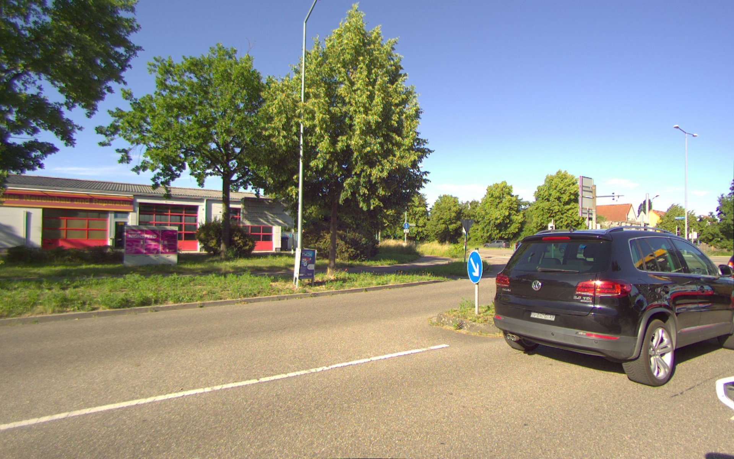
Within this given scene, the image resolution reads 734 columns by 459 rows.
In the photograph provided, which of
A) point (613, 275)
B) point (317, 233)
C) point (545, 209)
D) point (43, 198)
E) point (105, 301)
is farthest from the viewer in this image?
point (545, 209)

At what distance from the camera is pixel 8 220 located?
23.3 meters

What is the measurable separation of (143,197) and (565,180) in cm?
5811

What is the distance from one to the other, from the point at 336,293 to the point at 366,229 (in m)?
13.8

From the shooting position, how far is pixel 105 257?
56.1ft

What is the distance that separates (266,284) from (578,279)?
8.78 m

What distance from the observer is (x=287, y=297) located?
33.6 feet

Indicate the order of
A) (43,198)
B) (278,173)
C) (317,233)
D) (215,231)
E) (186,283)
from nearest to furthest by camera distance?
(186,283), (278,173), (215,231), (317,233), (43,198)

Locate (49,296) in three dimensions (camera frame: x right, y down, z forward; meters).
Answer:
(-6.65, 1.29, 7.82)

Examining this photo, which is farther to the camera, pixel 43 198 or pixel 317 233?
pixel 43 198

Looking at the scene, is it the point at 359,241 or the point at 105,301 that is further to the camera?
the point at 359,241

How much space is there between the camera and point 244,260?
59.4 feet

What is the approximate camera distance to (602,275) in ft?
12.8

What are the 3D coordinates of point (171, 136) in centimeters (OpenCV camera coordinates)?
(-847, -393, 1606)

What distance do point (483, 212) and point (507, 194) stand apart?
5560mm

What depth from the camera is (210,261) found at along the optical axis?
17.2m

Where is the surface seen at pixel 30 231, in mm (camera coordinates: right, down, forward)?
(-21493, -60, 23799)

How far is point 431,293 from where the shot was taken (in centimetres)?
1082

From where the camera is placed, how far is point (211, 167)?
20109 millimetres

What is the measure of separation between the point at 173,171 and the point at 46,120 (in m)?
11.8

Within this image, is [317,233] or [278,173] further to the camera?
[317,233]

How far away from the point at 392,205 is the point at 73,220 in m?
23.7

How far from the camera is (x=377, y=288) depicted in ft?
39.1
